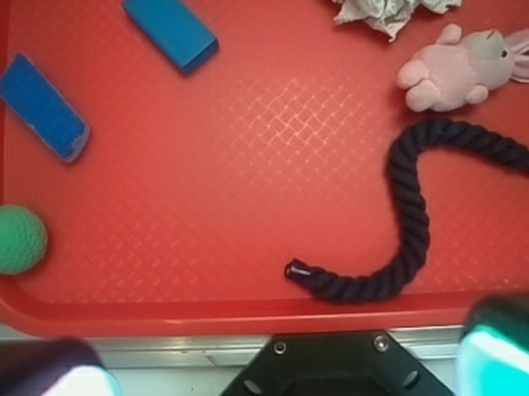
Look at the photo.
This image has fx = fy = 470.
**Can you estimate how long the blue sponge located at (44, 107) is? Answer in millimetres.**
I'd guess 69 millimetres.

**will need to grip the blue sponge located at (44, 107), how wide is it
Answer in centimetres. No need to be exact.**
Approximately 3 centimetres.

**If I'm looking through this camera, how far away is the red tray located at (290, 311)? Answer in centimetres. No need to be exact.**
Looks like 28 centimetres.

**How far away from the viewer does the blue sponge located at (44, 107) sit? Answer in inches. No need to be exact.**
11 inches.

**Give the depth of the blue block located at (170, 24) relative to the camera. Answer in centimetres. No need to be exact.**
Somewhere near 29 centimetres.

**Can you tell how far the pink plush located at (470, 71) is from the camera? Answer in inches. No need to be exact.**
11 inches or so.

